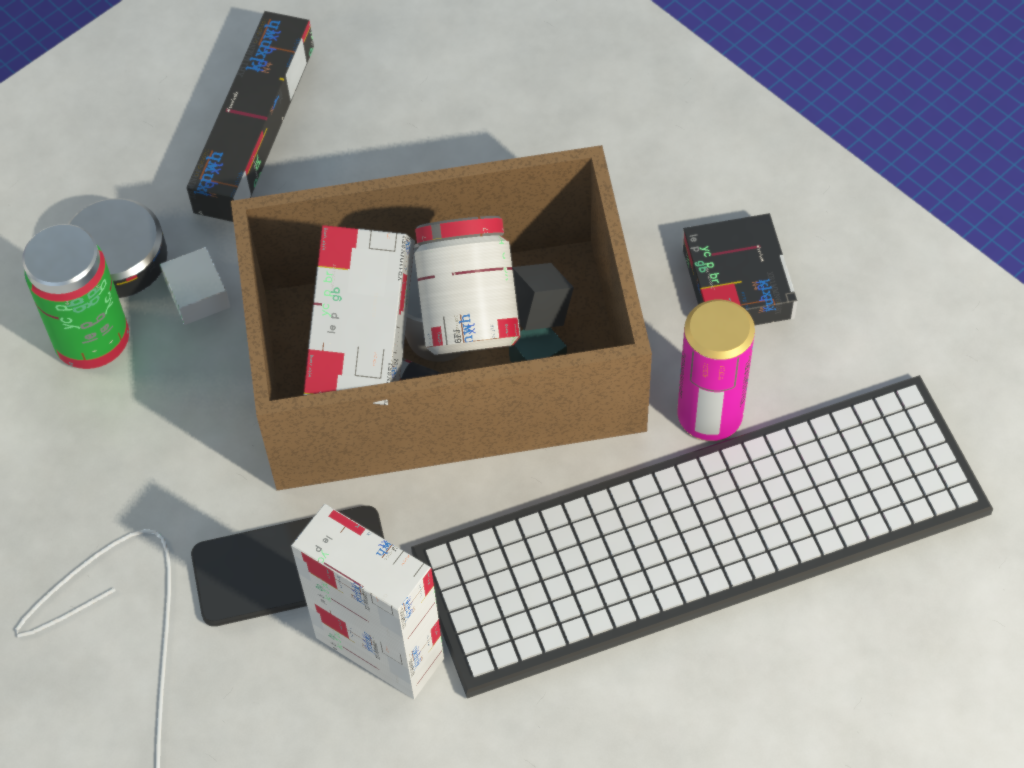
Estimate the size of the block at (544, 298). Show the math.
Real size ~ 5.1 cm
Opposite edges: (541, 264), (548, 327)
Size in the image = sqrt((548 - 541)**2 + (327 - 264)**2) = 63 px
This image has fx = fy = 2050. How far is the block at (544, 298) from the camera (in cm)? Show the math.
Distance from the camera = focal length * real size / size in the image = 2050 * 5.1 / 63 = 166.0 cm
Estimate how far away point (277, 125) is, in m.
1.809
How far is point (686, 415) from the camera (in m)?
1.625
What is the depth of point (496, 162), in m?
1.644
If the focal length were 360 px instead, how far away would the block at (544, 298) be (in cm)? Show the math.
Distance from the camera = focal length * real size / size in the image = 360 * 5.1 / 63 = 29.1 cm
